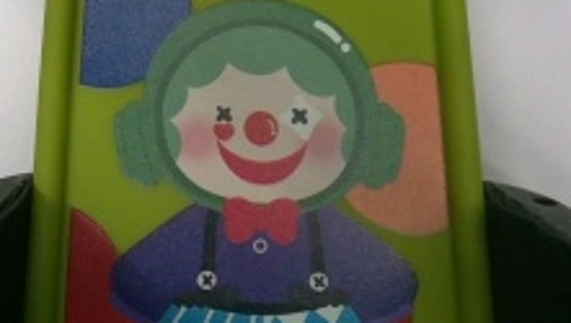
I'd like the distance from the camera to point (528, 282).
about 7.8 cm
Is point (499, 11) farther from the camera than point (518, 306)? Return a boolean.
true
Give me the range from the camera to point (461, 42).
about 9.2 cm
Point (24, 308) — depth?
about 7.4 cm
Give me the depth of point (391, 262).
about 8.4 cm
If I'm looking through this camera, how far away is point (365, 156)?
about 8.7 cm
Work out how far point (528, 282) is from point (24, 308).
about 6.8 cm
